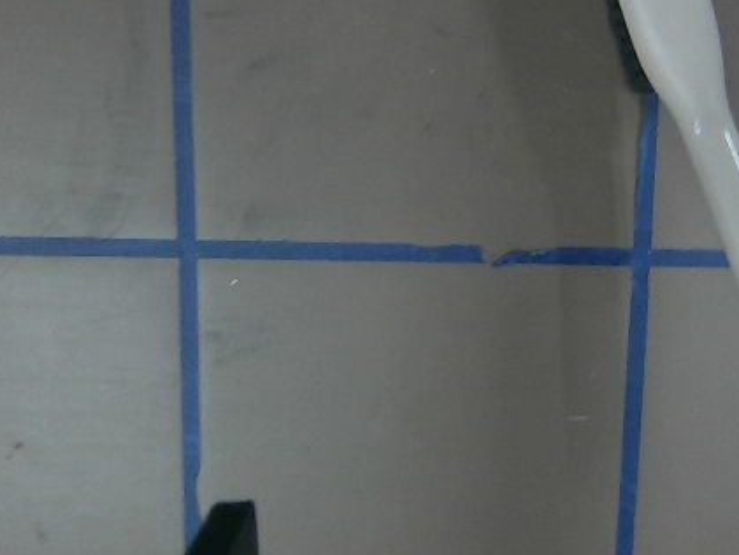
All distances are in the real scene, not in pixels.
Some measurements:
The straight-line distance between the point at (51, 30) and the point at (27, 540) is 27.5 centimeters.
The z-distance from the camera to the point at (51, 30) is 41.5 centimeters.
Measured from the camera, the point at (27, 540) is 47.5 centimeters away.
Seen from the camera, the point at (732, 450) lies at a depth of 44.0 centimeters.
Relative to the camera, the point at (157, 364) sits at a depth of 44.9 centimeters.
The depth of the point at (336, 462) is 45.5 centimeters.
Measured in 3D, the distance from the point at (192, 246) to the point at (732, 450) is 31.4 centimeters.
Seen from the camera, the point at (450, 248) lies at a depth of 42.6 centimeters.
